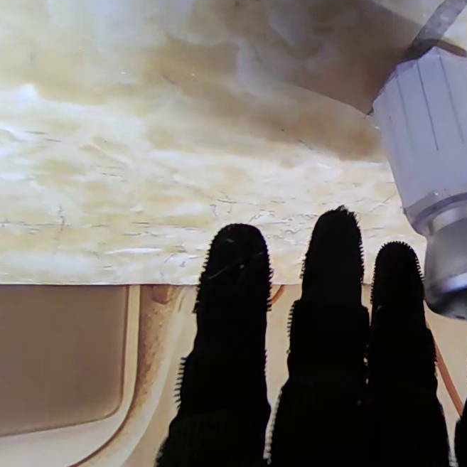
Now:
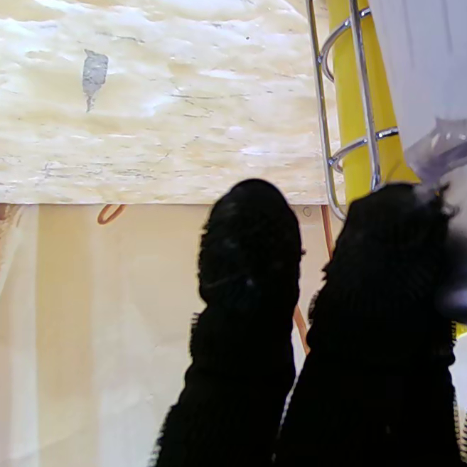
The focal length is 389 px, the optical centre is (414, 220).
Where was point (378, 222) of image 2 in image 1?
moved
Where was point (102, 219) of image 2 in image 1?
hidden
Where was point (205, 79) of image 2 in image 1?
out of view
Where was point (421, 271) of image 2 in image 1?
moved
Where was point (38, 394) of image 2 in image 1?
out of view
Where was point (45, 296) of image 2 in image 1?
hidden
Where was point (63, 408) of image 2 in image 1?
out of view
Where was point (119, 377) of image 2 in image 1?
out of view
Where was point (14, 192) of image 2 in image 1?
[186, 268]
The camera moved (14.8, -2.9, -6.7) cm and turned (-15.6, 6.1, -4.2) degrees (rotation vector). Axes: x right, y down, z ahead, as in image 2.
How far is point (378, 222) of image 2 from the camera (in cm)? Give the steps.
Same point in image 1: it moved, so can't triangulate
Depth ≈ 7.8 cm
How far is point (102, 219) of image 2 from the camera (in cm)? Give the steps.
Same point in image 1: hidden, so can't triangulate
Depth ≈ 38.8 cm
